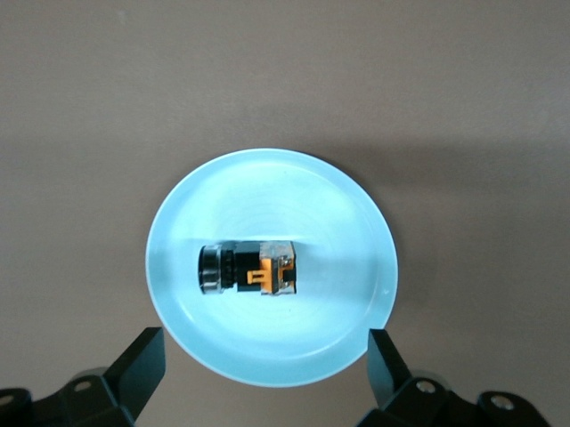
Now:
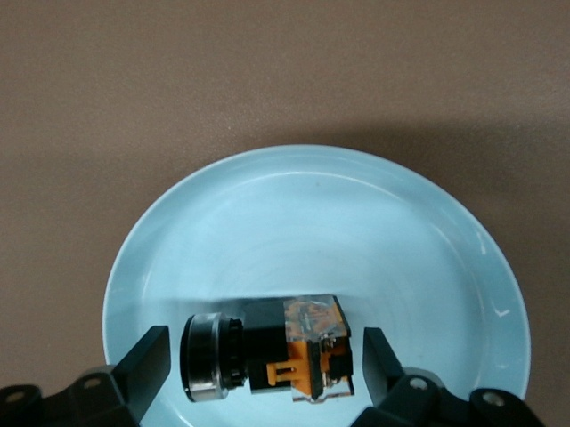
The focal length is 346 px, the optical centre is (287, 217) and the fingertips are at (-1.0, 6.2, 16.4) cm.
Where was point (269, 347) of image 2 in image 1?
[249, 261]
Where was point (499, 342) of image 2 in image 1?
[385, 277]
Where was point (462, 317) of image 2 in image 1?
[366, 260]
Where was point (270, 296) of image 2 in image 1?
[252, 240]
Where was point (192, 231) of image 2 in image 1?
[205, 196]
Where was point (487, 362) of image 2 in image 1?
[377, 289]
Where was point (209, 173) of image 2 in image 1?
[220, 161]
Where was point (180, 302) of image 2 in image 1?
[194, 240]
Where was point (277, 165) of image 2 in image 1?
[262, 159]
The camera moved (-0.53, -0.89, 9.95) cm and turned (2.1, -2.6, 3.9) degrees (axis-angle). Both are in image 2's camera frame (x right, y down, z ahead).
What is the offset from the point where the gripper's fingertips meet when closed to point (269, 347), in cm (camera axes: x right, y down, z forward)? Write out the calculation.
Match in image 1: (249, 261)
Lens distortion: small
Corrected for the turn = (249, 261) rotated by (-2.1, 2.6, -3.9) degrees = (268, 276)
Disparity in y = 276 - 347 = -71 px
Pixels from centre = 276 - 217 = 59 px
Depth = (focal length × move down - pixels from centre × move ahead) / disparity = (346 × (-0.89) - 59 × 9.95) / (-71) = (-307.94 - 587.05) / (-71) = -894.99 / (-71) = 12.6 cm
Right of the camera = (x - centre x) × depth / focal length = (269 - 287) × 12.6 / 346 = -0.7 cm
Down from the camera = (y - centre y) × depth / focal length = (347 - 217) × 12.6 / 346 = 4.7 cm
From the fingertips = (right, down, depth) - fingertips = (-0.7, 4.7, 12.6) - (-1.0, 6.2, 16.4) = (0.3, -1.5, -3.8) cm
Between the fingers? maybe
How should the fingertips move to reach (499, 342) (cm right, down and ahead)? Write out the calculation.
Match in image 1: (385, 277)
Lens distortion: small
Corrected for the turn = (385, 277) rotated by (-2.1, 2.6, -3.9) degrees = (407, 284)
Disparity in x = 407 - 499 = -92 px
Pixels from centre = 407 - 287 = 120 px
Depth = (focal length × move right - pixels from centre × move ahead) / disparity = (346 × (-0.53) - 120 × 9.95) / (-92) = (-183.38 - 1194) / (-92) = -1377.38 / (-92) = 15.0 cm
Right of the camera = (x - centre x) × depth / focal length = (499 - 287) × 15.0 / 346 = 9.2 cm
Down from the camera = (y - centre y) × depth / focal length = (342 - 217) × 15.0 / 346 = 5.4 cm
From the fingertips = (right, down, depth) - fingertips = (9.2, 5.4, 15.0) - (-1.0, 6.2, 16.4) = (10.2, -0.8, -1.4) cm
Between the fingers? no
